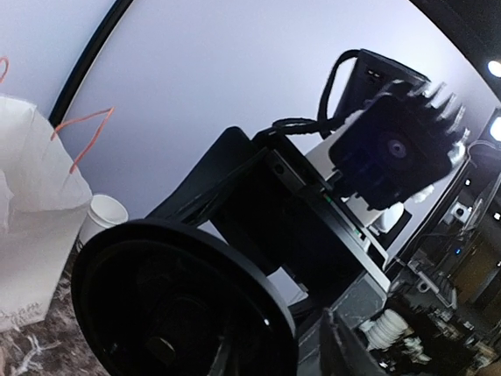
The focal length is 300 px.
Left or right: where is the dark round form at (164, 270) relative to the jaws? left
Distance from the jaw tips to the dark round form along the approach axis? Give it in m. about 0.016 m
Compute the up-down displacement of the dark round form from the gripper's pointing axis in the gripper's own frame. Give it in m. up 0.009 m
